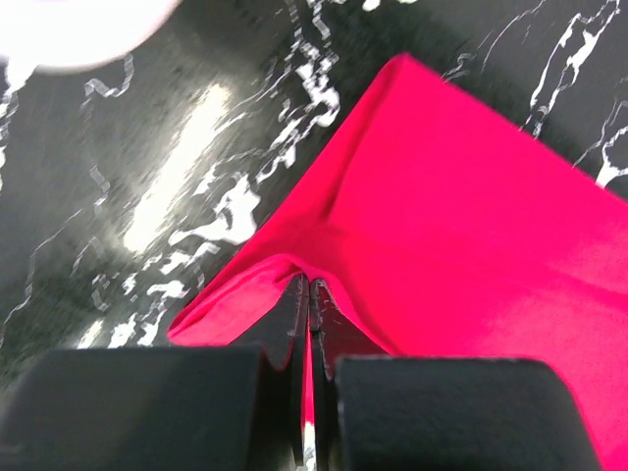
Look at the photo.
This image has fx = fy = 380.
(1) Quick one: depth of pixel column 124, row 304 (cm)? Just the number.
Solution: 23.6
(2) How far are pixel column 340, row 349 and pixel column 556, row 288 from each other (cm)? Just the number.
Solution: 21.1
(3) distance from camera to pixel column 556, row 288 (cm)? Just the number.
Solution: 23.5
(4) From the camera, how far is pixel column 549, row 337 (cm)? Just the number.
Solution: 25.0
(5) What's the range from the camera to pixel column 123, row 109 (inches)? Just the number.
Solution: 7.6
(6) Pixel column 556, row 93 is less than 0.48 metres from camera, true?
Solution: yes
